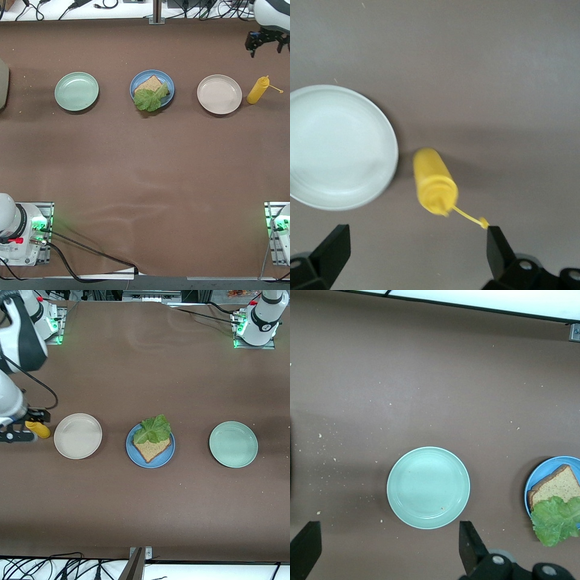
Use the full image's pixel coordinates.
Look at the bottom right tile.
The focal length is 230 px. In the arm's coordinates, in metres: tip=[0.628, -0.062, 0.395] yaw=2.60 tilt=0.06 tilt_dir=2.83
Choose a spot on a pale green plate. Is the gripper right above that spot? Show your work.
Pale green plate: at (429, 487)
Where the gripper would land: (391, 451)
Offset right in the image ≈ 0.090 m
Offset up in the image ≈ -0.091 m
Image right, in the arm's axes = (cos(yaw), sin(yaw)) = (cos(2.60), sin(2.60)) = (-0.857, 0.516)
Image up, in the arm's axes = (-sin(yaw), cos(yaw)) = (-0.516, -0.857)
Move = offset right × image right + offset up × image up = 0.090 × (-0.857, 0.516) + (-0.091) × (-0.516, -0.857) = (-0.030, 0.124) m
Goal = tip + move = (0.628, -0.062) + (-0.030, 0.124) = (0.598, 0.062) m
Distance to move = √((-0.030)² + 0.124²) = 0.128 m
Lined up (within 0.02 m)? 0.128 ≥ 0.02, so no
